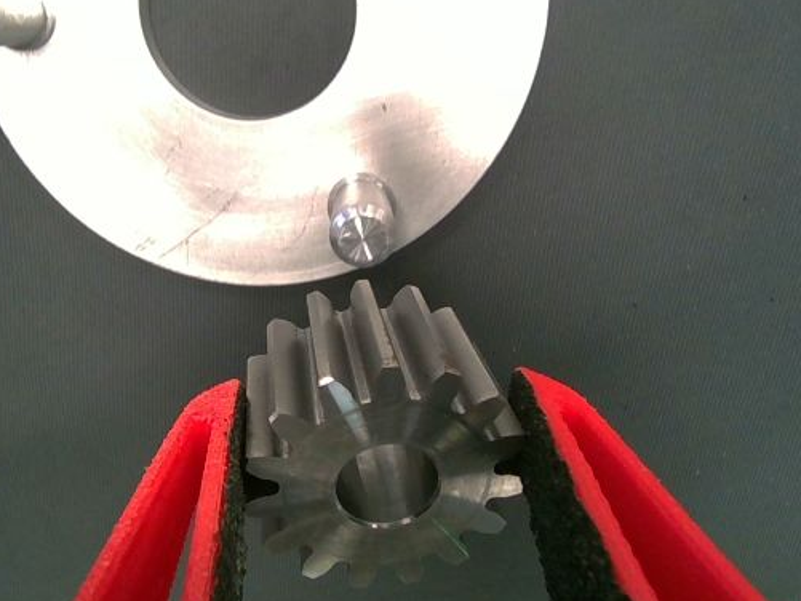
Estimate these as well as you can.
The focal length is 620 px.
**I need the width of the silver planetary gear at (382, 421).
(A) 2 centimeters (B) 4 centimeters**
(B) 4 centimeters

